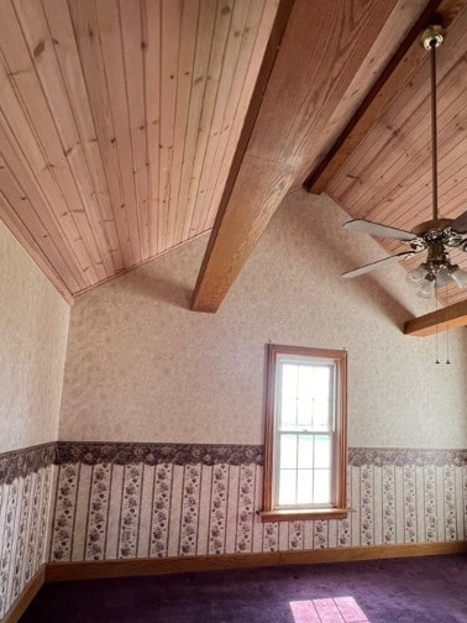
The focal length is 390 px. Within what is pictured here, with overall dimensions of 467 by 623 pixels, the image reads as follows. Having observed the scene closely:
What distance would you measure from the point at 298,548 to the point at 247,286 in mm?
2782

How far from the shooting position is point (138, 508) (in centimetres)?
349

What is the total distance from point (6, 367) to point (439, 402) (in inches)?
171

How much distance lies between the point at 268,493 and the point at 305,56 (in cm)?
354

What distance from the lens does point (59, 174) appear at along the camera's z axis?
7.19 feet

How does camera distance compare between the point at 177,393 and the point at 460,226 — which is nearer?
the point at 460,226

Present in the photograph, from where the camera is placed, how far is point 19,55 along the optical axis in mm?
1548

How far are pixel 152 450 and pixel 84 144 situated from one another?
2.63 meters

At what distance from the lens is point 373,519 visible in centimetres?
388

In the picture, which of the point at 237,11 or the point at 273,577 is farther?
the point at 273,577

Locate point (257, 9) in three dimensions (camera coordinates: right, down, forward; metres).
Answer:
(0.11, -1.11, 1.68)

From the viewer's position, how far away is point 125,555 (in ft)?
11.0

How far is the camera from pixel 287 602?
282 centimetres

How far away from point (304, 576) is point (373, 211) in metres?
3.84

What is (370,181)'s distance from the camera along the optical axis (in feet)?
13.5

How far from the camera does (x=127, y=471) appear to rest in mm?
3554

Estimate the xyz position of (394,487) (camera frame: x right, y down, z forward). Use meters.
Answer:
(1.82, 1.99, 4.01)

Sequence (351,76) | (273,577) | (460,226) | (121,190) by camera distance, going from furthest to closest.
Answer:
(273,577) → (121,190) → (460,226) → (351,76)

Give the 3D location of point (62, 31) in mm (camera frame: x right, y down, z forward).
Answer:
(-551, -896, 1517)

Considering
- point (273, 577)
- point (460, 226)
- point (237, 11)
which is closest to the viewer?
point (237, 11)

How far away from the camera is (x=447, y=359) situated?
4555 millimetres

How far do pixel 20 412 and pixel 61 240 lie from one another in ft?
3.84

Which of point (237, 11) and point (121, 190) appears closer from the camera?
point (237, 11)
